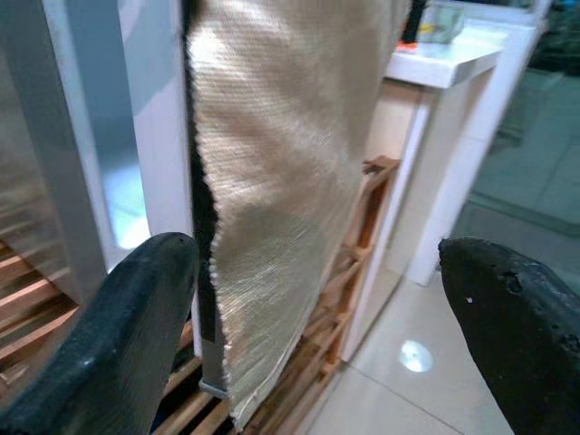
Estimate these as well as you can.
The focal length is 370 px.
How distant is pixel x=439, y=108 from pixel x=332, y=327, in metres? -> 0.494 m
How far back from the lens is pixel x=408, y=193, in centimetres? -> 70.7 cm
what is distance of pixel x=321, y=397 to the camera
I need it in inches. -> 36.1 in
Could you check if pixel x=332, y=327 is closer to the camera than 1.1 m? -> yes
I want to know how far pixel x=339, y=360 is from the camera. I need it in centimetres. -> 89.4 cm
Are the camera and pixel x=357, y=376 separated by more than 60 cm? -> yes
